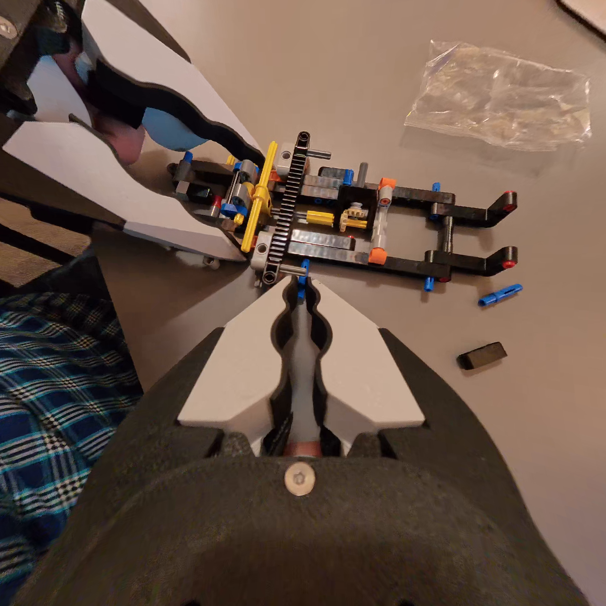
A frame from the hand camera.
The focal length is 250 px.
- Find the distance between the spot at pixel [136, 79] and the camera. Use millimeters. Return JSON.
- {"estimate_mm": 113}
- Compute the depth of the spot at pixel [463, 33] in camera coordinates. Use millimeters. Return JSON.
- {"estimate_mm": 197}
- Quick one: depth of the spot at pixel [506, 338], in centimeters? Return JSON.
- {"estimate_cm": 14.3}
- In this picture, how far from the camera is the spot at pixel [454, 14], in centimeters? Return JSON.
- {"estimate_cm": 20.2}
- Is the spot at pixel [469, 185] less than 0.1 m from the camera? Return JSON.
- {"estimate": false}
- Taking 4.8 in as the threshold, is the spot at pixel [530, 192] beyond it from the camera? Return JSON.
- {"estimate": true}
